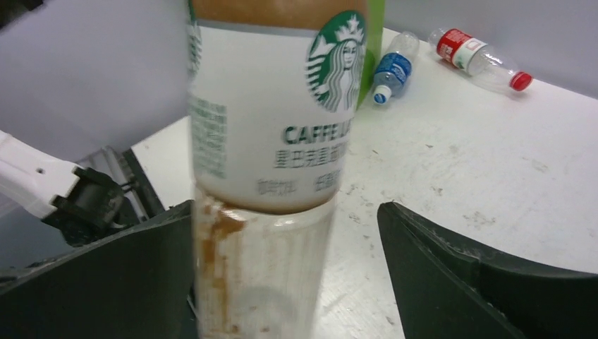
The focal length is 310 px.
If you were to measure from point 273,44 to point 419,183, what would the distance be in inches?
18.00

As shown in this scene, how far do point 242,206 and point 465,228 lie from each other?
1.367 ft

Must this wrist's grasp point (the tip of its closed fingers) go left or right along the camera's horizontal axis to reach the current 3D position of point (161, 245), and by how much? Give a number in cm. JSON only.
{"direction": "left", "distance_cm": 4.0}

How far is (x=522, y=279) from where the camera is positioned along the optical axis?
0.05 metres

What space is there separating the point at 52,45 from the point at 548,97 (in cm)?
89.4

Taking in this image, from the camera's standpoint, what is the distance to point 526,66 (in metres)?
0.60

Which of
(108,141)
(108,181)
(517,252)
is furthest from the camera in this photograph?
(108,141)

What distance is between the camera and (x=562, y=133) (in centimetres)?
49.5

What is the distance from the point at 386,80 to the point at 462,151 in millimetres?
196

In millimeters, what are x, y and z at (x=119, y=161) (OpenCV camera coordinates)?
(-380, -16, 651)

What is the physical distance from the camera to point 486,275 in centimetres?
6.2

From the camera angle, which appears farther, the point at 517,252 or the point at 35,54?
the point at 35,54

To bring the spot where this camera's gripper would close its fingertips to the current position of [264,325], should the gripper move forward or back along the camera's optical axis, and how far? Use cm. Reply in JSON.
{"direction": "back", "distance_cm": 3.8}

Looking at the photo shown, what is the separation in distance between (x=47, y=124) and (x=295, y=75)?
2.316ft

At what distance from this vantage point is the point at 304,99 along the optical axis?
0.262ft

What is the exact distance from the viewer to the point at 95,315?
65mm

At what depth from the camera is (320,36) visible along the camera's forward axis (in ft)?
0.24

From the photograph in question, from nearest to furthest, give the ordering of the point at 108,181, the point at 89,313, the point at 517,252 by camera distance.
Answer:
the point at 89,313 → the point at 517,252 → the point at 108,181

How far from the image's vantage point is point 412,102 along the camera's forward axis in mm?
610

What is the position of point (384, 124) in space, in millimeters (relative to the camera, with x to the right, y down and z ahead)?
(167, -84, 582)

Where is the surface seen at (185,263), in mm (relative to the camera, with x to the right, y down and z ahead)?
(-43, 36, 117)

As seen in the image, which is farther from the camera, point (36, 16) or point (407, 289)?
point (36, 16)

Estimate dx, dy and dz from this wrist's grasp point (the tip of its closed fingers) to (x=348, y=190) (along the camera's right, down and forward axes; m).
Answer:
(0.086, 0.016, 0.348)

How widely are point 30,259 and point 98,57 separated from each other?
38.1cm

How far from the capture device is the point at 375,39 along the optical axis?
59.6cm

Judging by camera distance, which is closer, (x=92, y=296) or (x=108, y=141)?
(x=92, y=296)

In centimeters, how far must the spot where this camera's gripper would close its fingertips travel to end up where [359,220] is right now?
32.8
